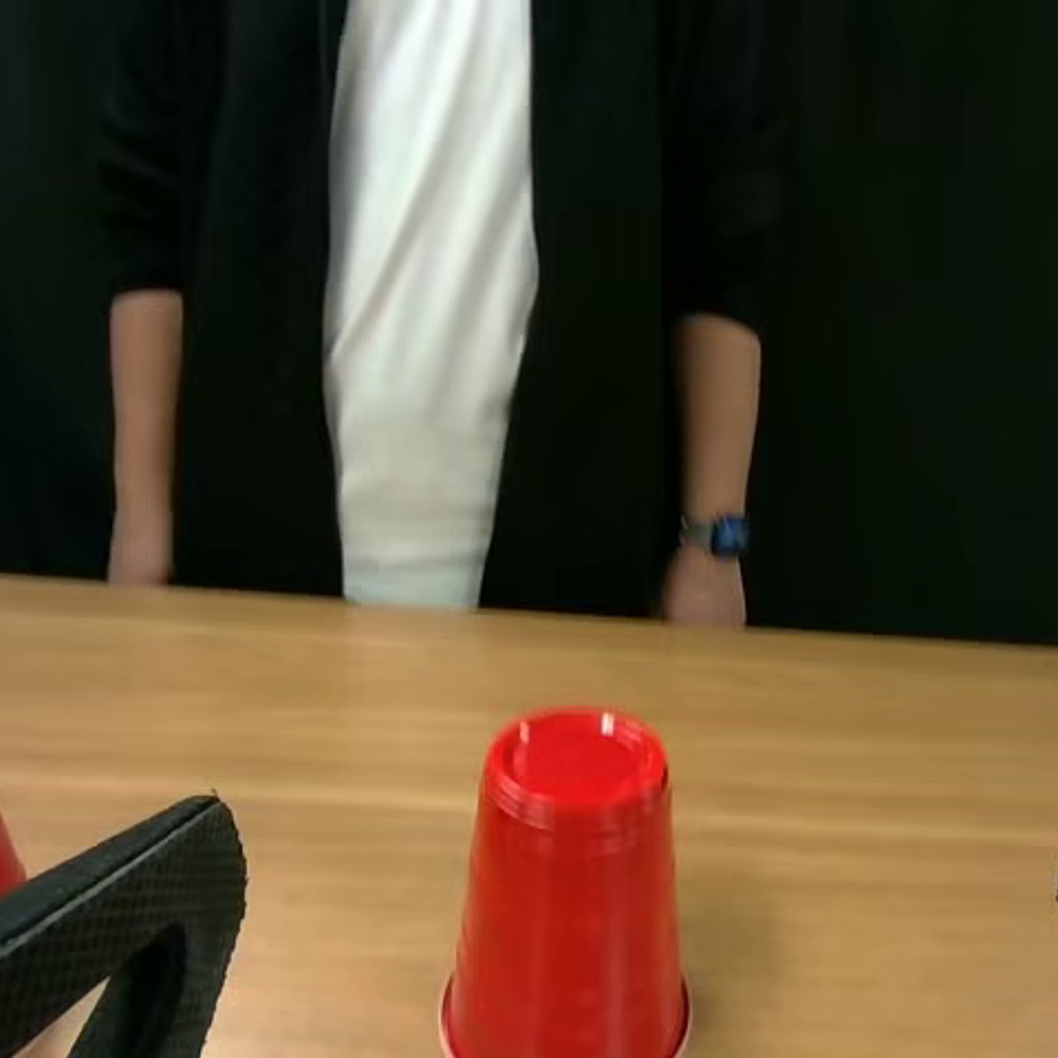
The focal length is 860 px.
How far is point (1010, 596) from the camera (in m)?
0.915
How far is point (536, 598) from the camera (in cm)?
70.6
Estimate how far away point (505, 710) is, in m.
0.528
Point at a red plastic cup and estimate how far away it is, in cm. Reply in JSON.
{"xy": [569, 946], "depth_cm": 26.3}
